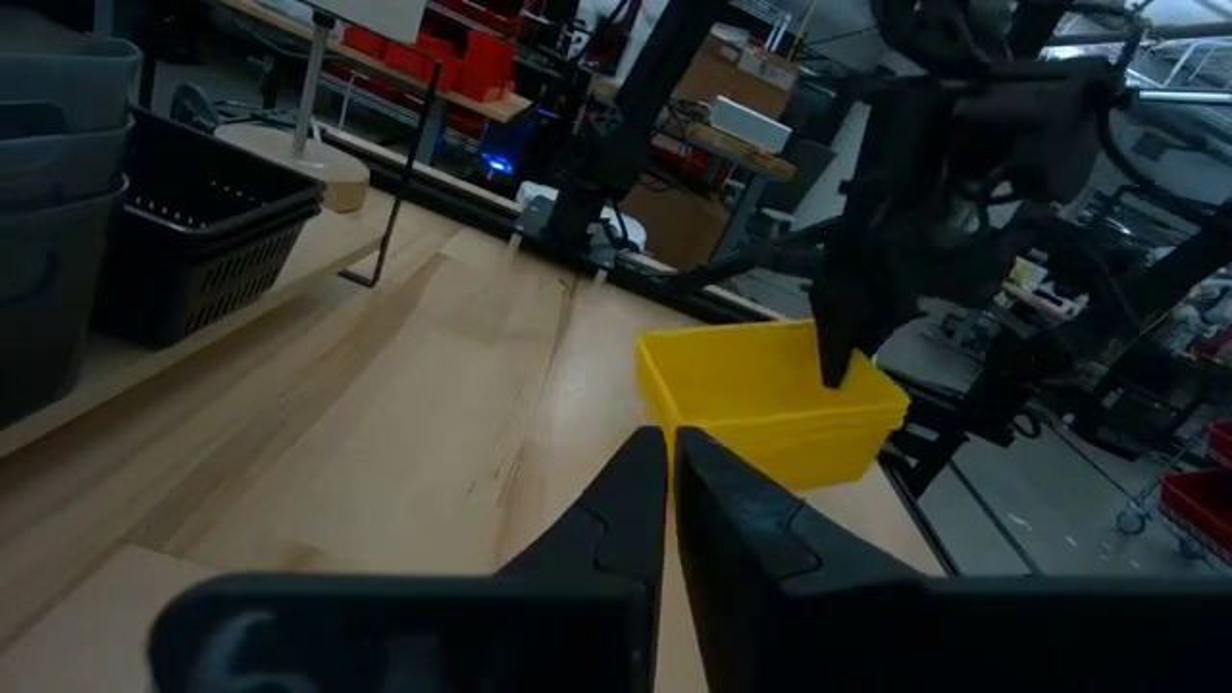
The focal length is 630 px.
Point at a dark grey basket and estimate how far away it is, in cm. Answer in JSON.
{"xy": [79, 79], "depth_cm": 17.8}
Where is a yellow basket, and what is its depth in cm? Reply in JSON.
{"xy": [728, 378], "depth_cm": 49.5}
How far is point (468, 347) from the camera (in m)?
0.491
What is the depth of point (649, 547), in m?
0.065
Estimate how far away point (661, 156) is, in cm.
283.4
